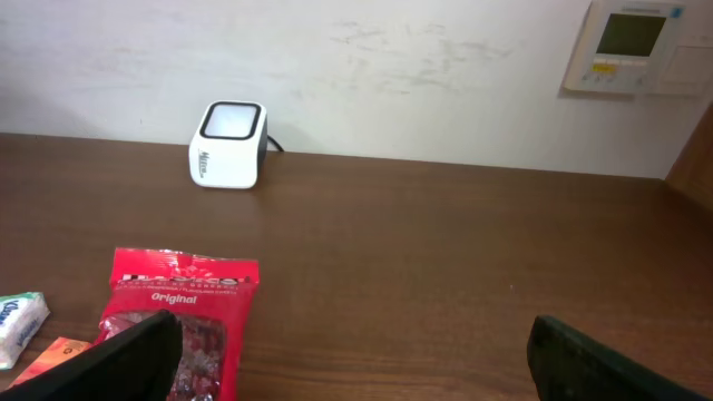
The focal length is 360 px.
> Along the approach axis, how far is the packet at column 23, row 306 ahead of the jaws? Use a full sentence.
The forward offset of the packet at column 23, row 306 from the gripper's fingertips along the gripper's axis is 13.7 centimeters.
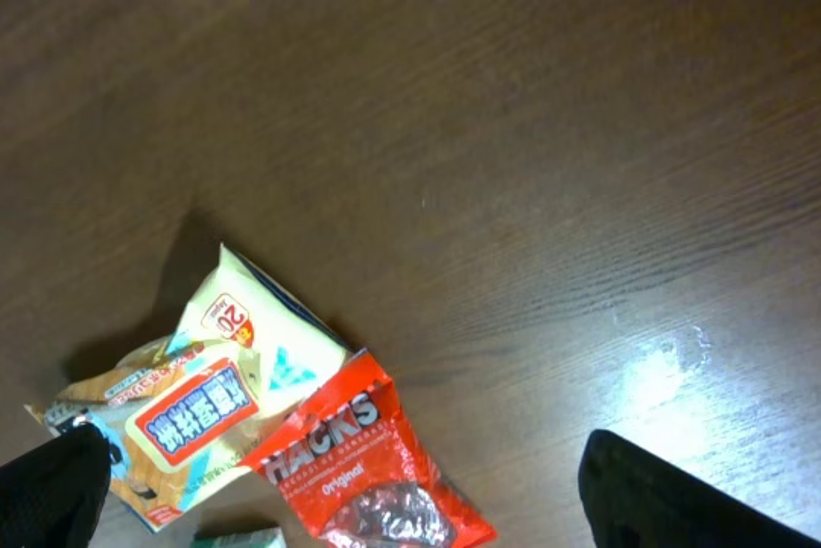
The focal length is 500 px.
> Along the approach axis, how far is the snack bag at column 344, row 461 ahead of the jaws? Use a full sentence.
The forward offset of the snack bag at column 344, row 461 from the gripper's fingertips along the gripper's axis is 16.3 centimeters.
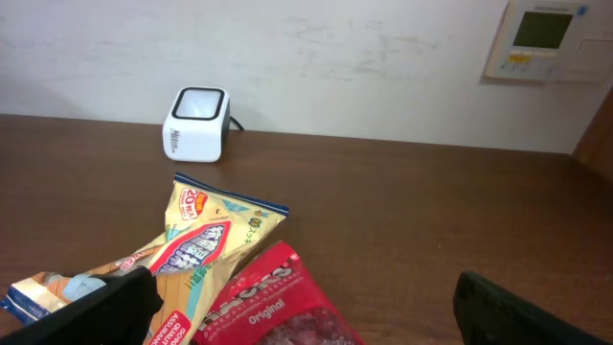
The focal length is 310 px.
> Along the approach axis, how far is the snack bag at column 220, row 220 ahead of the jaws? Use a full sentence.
The forward offset of the snack bag at column 220, row 220 from the gripper's fingertips along the gripper's axis is 19.0 centimeters.
